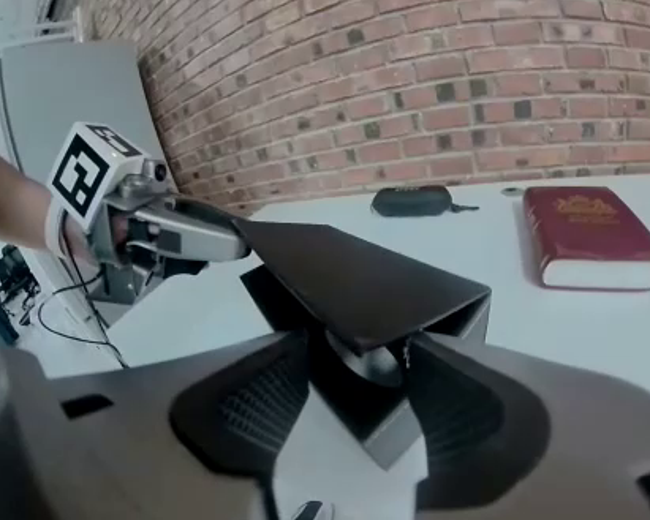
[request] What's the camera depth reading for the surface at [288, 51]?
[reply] 47.7 centimeters or so.
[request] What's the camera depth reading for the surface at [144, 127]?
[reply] 69.9 centimeters or so.
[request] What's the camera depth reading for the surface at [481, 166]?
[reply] 47.5 centimeters or so.
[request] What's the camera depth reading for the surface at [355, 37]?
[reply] 40.4 centimeters or so.
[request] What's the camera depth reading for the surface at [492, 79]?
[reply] 34.7 centimeters or so.
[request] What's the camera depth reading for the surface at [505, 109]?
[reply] 37.3 centimeters or so.
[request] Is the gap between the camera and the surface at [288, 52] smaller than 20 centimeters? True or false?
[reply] false
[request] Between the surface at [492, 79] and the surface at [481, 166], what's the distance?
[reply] 21.1 centimeters or so.
